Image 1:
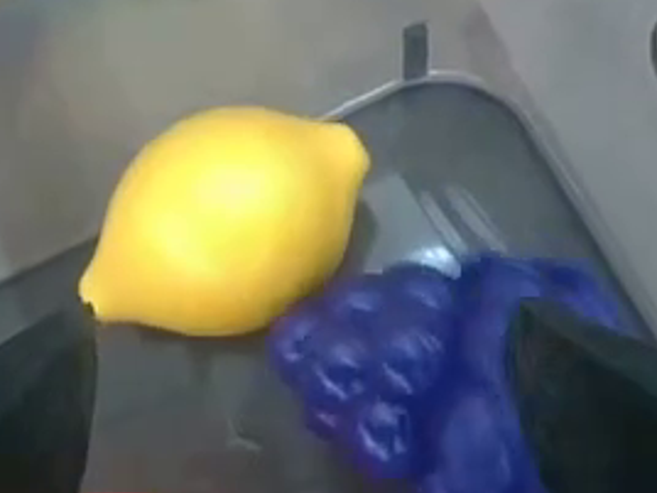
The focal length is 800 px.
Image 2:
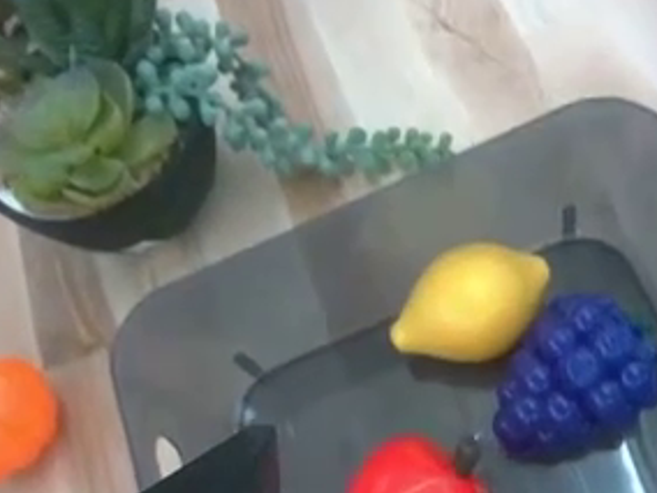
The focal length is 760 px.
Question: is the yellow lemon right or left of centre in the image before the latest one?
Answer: Left

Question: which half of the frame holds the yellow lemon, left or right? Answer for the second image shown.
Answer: Right

